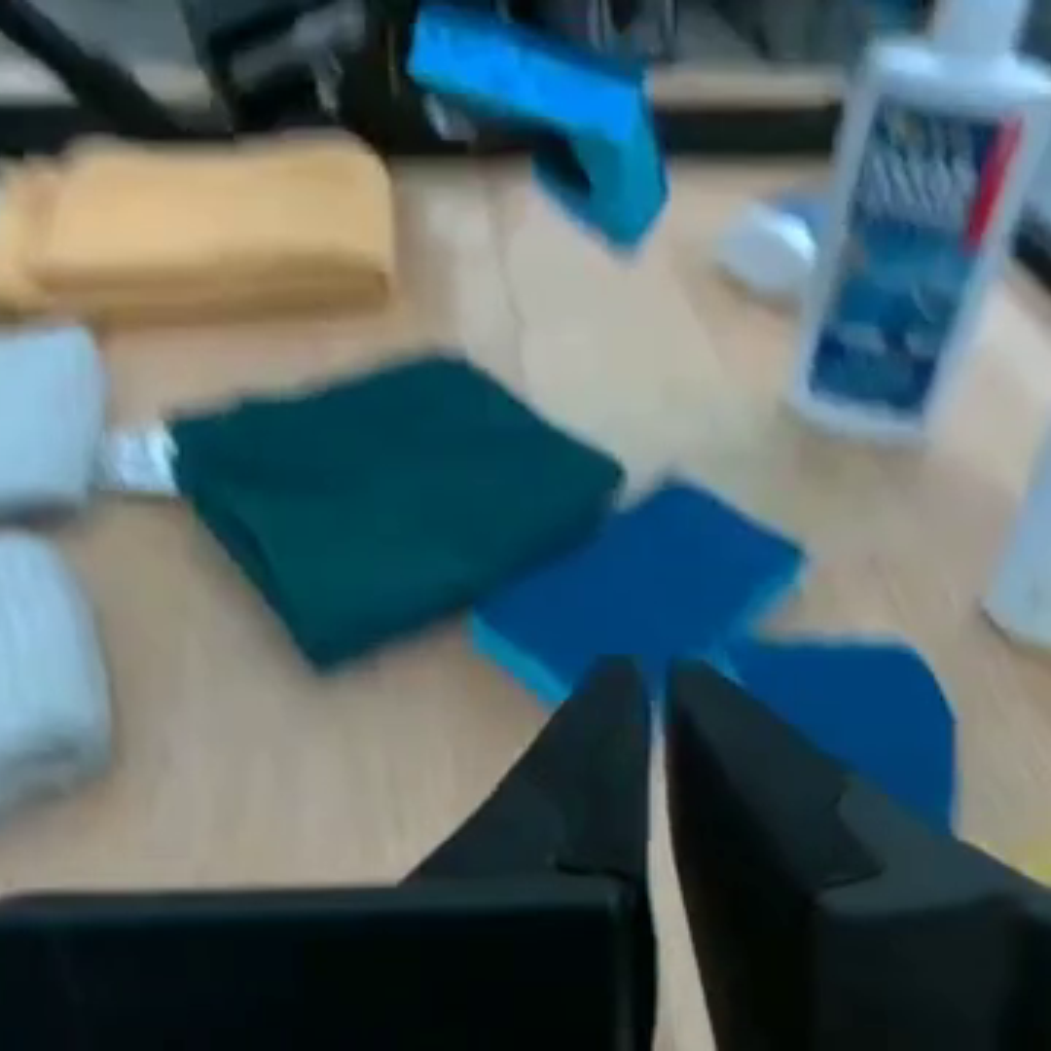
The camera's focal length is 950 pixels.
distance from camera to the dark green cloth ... 33.4 cm
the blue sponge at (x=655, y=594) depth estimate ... 31.5 cm
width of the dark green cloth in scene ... 12.2 cm
